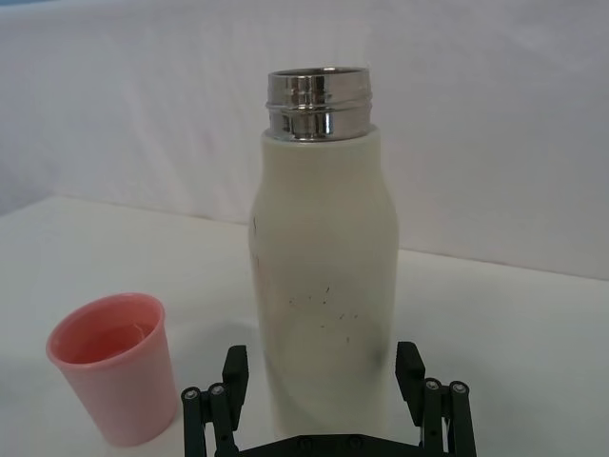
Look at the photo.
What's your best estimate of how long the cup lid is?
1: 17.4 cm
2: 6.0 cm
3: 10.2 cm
3
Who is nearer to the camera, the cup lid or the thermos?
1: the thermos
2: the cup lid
1
